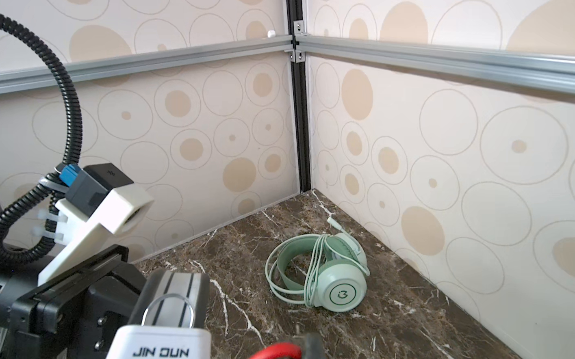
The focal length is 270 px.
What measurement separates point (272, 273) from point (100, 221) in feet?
1.547

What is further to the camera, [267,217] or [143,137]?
[267,217]

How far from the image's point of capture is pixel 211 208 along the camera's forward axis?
0.829m

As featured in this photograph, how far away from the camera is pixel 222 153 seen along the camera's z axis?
0.780 metres

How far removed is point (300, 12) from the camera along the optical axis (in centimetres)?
70.9

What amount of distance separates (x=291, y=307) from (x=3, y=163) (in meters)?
0.630

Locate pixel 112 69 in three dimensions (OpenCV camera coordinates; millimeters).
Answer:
(-346, -203, 572)

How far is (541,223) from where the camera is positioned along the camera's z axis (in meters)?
0.369

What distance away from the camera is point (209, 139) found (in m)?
0.747

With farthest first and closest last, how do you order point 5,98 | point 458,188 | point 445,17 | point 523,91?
point 5,98 > point 458,188 > point 445,17 > point 523,91

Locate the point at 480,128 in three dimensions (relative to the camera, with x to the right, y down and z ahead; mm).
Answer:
(294, -72, 407)

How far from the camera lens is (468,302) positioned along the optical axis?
507 millimetres

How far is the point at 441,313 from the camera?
509mm

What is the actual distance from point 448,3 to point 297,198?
592 mm

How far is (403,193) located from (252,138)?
1.448ft

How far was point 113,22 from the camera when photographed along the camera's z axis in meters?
0.566

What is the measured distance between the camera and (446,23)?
0.408 m

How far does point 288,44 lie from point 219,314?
2.052ft

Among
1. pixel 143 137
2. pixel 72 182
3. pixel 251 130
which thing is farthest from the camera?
pixel 251 130

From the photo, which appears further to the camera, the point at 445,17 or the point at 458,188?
the point at 458,188

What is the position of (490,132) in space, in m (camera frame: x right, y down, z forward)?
(0.302, -0.065, 0.397)

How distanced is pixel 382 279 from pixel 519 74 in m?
0.429

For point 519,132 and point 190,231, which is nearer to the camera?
point 519,132
